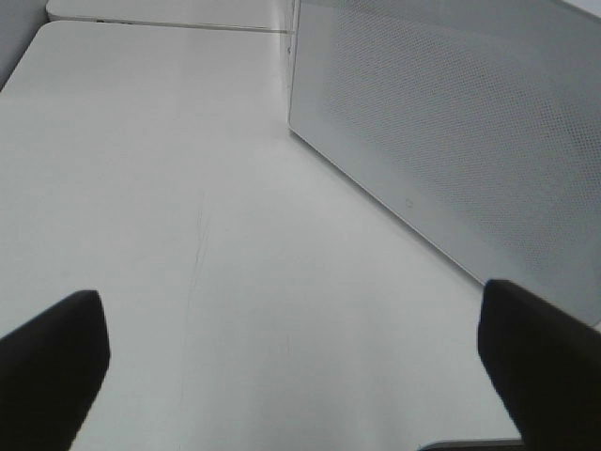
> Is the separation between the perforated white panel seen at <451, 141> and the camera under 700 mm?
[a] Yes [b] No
[a] Yes
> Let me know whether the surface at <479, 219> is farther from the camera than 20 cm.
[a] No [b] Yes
[b] Yes
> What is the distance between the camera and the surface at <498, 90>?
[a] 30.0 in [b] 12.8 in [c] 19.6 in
[b] 12.8 in
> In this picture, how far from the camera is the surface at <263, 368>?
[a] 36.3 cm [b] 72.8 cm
[a] 36.3 cm
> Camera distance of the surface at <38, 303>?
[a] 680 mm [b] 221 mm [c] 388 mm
[c] 388 mm
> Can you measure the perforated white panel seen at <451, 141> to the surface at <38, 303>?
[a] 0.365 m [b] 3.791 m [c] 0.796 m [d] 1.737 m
[a] 0.365 m
